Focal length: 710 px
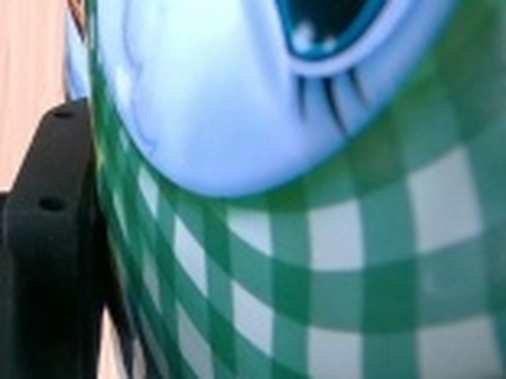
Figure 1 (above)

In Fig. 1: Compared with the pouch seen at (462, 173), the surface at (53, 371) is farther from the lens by 4 centimetres.
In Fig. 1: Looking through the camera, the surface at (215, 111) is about 7 centimetres away.
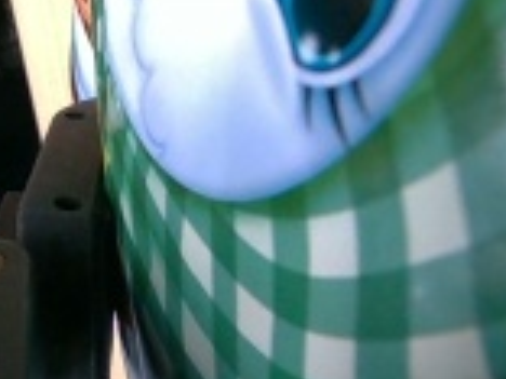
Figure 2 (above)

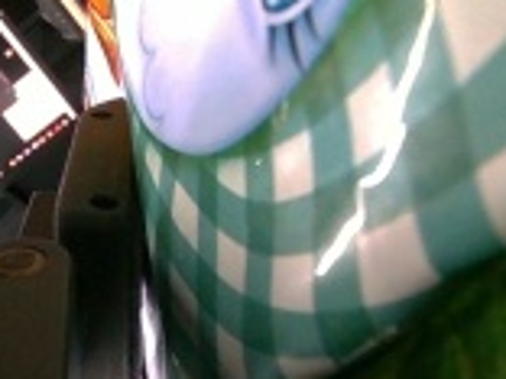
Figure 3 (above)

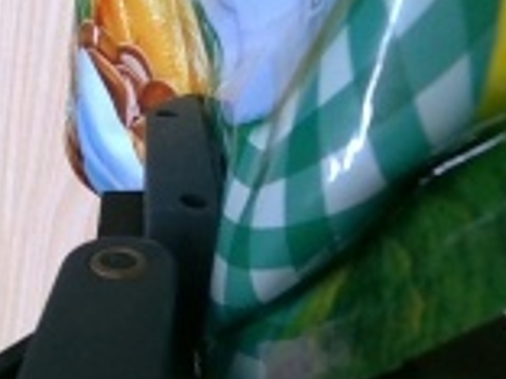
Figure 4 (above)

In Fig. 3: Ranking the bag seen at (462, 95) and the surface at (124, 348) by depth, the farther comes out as the surface at (124, 348).
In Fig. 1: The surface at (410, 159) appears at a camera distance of 6 centimetres.
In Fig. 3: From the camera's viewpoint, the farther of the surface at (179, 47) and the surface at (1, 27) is the surface at (1, 27).
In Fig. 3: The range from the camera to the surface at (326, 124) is 7 centimetres.
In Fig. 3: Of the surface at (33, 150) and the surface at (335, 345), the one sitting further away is the surface at (33, 150).
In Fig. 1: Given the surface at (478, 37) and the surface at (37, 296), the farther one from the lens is the surface at (37, 296).
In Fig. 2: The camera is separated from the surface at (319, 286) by 6 centimetres.
